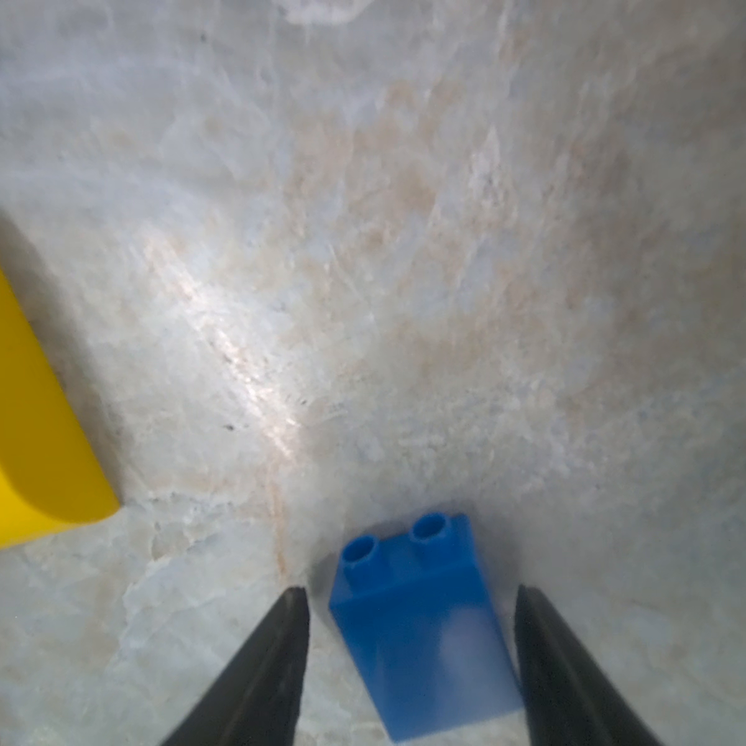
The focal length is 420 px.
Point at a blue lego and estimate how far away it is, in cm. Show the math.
Position in the image: (411, 604)
Opposite edges: (349, 649), (492, 606)
Apparent span = sqrt((492 - 349)**2 + (649 - 606)**2) = 149 px
True span ~ 3.1 cm
Depth = focal length * true span / apparent span = 420 * 3.1 / 149 = 8.7 cm
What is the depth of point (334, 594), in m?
0.088
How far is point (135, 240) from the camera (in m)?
0.082
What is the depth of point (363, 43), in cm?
7.3
